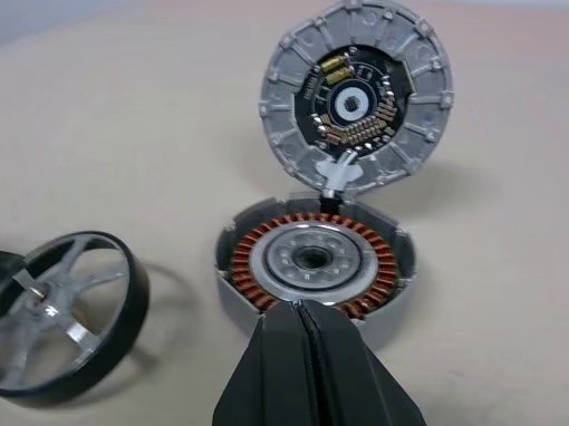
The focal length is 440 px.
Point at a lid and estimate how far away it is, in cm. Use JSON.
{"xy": [357, 97], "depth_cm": 21.9}
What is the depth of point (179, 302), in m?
0.23
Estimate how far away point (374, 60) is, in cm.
21.1
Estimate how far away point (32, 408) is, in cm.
18.7
